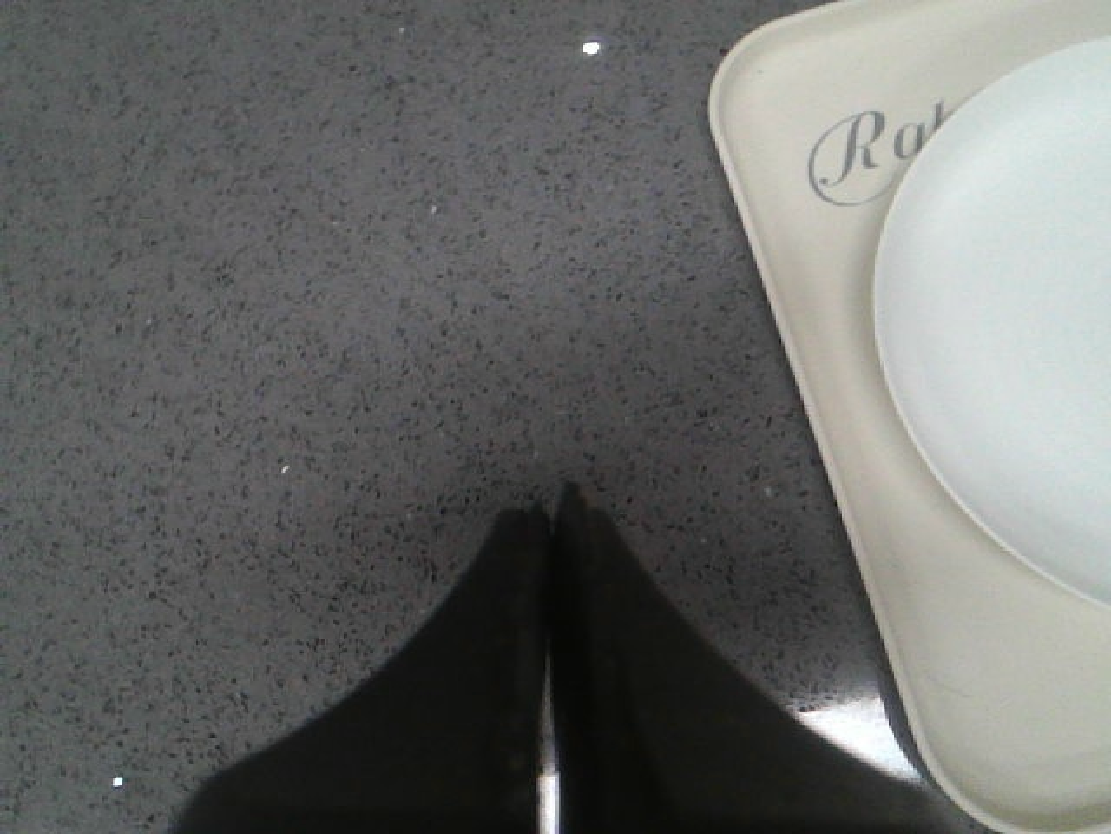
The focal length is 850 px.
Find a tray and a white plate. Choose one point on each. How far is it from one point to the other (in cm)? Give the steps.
Tray: at (827, 99), depth ~ 30.8 cm
White plate: at (993, 261), depth ~ 28.6 cm
Gap in the image plane ~ 7.8 cm
Depth gap = 30.8 - 28.6 = 2.2 cm
Distance = sqrt(gap in the image plane**2 + depth gap**2) = sqrt(7.8**2 + 2.2**2) = 8.1 cm
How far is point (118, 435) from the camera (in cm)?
31.1
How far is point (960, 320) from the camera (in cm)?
28.3
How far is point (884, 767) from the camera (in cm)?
25.5
